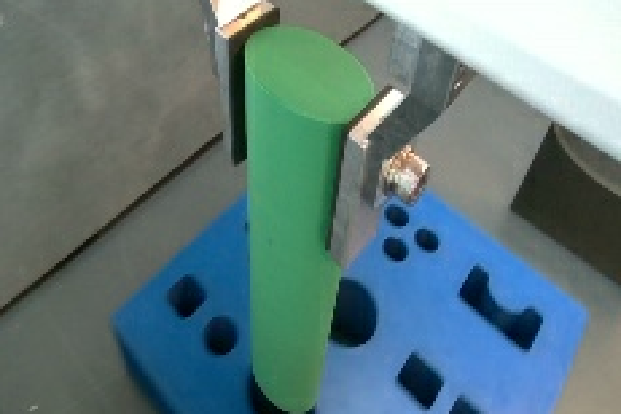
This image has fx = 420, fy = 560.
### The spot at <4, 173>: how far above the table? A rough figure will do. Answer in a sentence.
The spot at <4, 173> is 55 mm above the table.

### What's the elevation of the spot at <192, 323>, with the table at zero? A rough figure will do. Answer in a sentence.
Relative to the table, the height of the spot at <192, 323> is 49 mm.

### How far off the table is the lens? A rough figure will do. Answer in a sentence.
The lens's height over the table is 272 mm.

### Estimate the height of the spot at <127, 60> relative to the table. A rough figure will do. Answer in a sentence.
Relative to the table, the height of the spot at <127, 60> is 71 mm.

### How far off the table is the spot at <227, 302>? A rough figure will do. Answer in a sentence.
The spot at <227, 302> is 49 mm above the table.

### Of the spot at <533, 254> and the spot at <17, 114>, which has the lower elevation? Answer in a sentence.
The one that's lower is the spot at <533, 254>.

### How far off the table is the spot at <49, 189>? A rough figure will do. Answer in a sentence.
Relative to the table, the height of the spot at <49, 189> is 38 mm.

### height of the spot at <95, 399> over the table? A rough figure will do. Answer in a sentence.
Relative to the table, the height of the spot at <95, 399> is 0 mm.

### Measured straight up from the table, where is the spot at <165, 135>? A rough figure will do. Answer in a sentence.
Relative to the table, the height of the spot at <165, 135> is 26 mm.

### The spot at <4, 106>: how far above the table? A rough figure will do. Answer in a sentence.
The spot at <4, 106> is 80 mm above the table.

